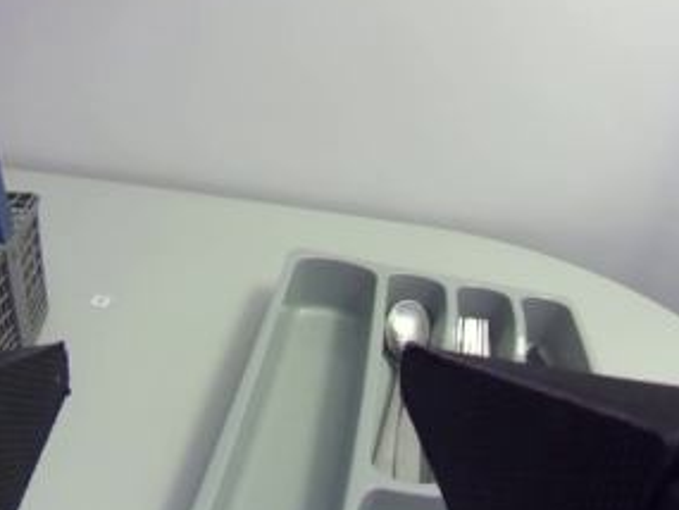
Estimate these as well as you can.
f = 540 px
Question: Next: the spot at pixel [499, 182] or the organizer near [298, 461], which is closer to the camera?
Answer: The organizer near [298, 461].

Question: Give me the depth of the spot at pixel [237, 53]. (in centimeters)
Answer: 63.3 cm.

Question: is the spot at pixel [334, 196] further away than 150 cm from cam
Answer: No.

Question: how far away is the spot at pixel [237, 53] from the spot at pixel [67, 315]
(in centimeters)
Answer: 38.1 cm.

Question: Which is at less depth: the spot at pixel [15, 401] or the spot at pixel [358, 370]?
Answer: The spot at pixel [15, 401].

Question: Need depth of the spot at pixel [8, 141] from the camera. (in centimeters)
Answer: 68.4 cm.

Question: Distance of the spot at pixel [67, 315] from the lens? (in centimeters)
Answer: 44.8 cm.

